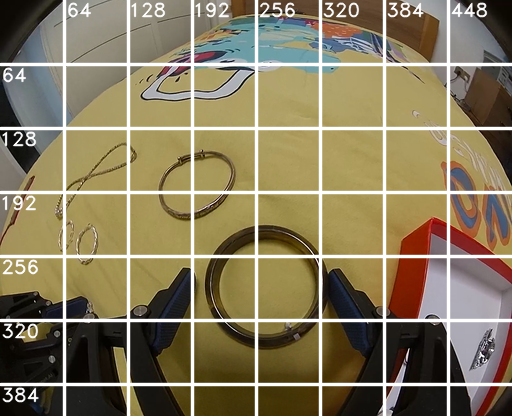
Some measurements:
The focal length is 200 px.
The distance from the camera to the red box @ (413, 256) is 9.5cm.
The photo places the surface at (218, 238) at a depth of 13.3cm.
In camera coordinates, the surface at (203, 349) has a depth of 9.9cm.
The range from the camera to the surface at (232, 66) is 29.0cm.
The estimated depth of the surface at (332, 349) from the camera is 9.3cm.
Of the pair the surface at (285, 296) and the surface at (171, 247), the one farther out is the surface at (171, 247).
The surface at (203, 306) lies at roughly 11.2cm from the camera.
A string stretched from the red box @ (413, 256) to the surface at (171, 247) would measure 16.5cm.
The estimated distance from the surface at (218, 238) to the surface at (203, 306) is 4.7cm.
